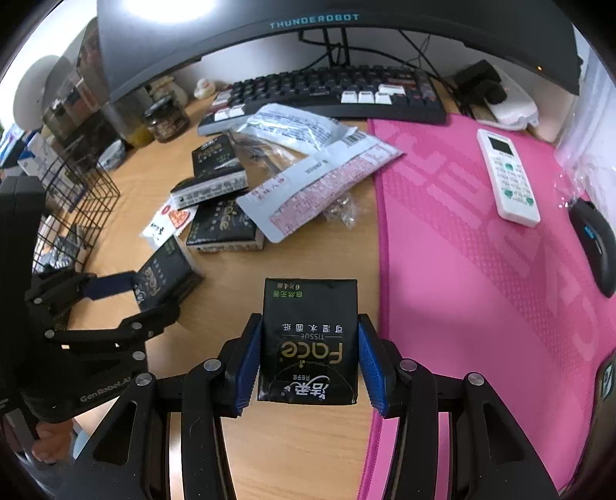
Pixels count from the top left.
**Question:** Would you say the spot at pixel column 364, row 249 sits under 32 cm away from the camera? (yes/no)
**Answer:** yes

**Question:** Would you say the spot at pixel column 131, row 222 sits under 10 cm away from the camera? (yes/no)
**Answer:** no

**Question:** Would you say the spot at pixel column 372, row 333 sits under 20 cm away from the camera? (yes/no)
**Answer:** yes

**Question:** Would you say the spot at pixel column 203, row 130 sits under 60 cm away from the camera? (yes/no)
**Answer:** yes

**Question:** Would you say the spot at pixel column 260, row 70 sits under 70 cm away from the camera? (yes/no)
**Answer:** yes

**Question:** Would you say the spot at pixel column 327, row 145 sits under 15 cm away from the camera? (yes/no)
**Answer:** no

